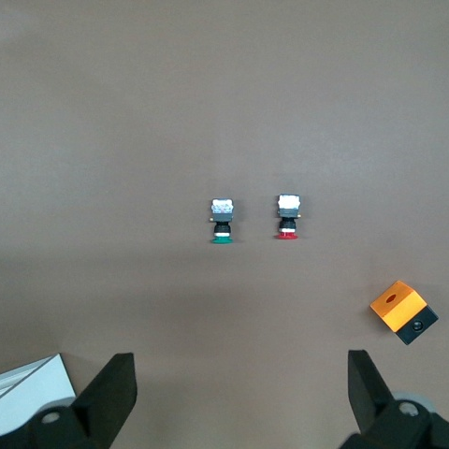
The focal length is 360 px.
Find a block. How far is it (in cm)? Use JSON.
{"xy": [404, 311], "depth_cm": 59.2}
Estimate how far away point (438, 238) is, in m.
0.655
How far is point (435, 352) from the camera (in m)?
0.675
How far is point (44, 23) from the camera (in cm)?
62.5
